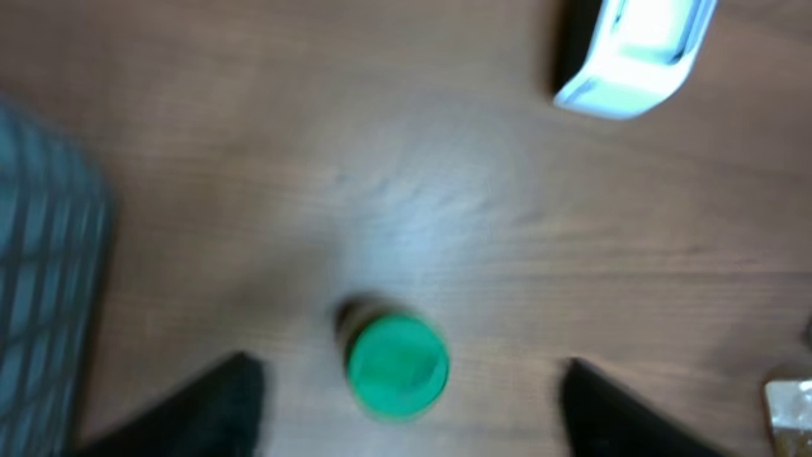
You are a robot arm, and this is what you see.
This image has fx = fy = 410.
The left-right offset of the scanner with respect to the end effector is 17.9 cm right.
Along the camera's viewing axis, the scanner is 32.1 cm out.
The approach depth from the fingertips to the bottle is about 12.2 cm.
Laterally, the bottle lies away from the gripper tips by 0.6 cm left.
